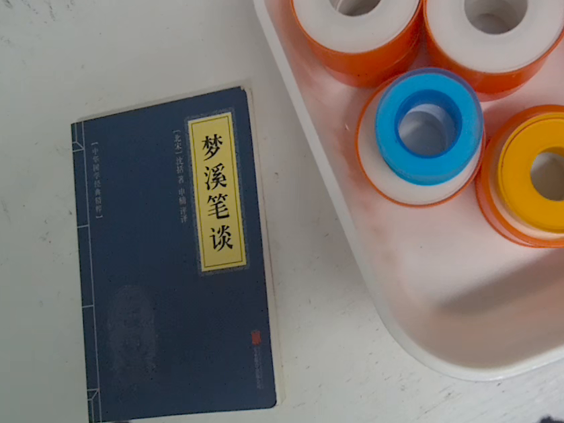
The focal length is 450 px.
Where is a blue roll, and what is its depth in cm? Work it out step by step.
Position in the image: (428, 111)
Edge pixels: (374, 127), (482, 127)
Size in the image = 482 - 374 = 108 px
True size ≈ 5.4 cm
Distance = focal length × true size / size in the image = 450 × 5.4 / 108 = 22.5 cm
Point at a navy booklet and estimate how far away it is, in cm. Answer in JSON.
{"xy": [168, 192], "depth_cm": 29.0}
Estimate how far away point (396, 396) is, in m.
0.264
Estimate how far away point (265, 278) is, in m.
0.271
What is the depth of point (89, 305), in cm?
29.3
